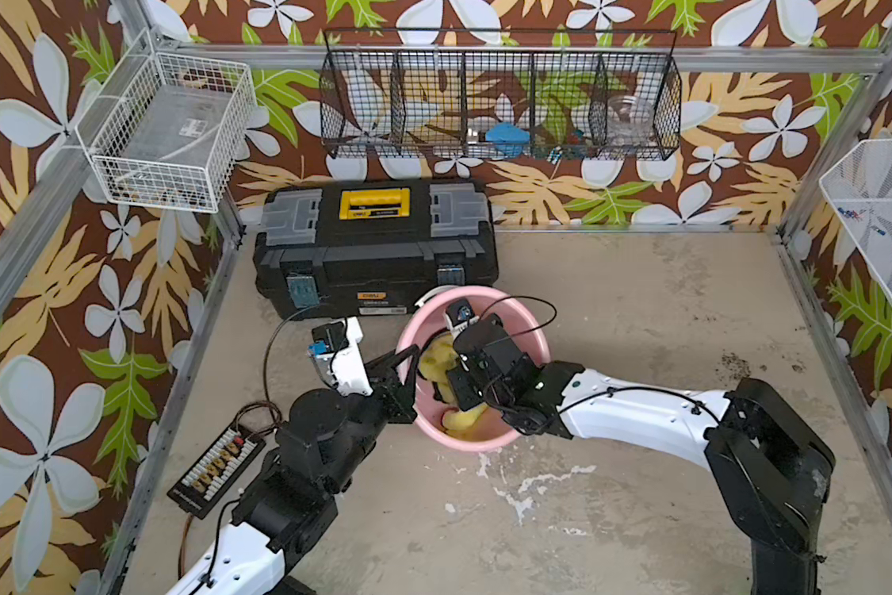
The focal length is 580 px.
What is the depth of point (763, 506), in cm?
48.2
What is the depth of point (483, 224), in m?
0.992
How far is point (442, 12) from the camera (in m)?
0.911
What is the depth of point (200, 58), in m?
0.925
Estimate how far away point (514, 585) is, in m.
0.808
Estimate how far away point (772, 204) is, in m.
1.231
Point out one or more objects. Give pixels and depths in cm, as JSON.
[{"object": "black plastic toolbox", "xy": [361, 245], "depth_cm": 96.6}, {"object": "black connector board with wires", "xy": [200, 489], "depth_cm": 87.0}, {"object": "blue object in black basket", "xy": [510, 138], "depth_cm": 96.3}]
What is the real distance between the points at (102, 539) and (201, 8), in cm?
81.5
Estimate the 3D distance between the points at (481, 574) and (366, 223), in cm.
58.6
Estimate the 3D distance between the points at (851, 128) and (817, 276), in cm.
30.2
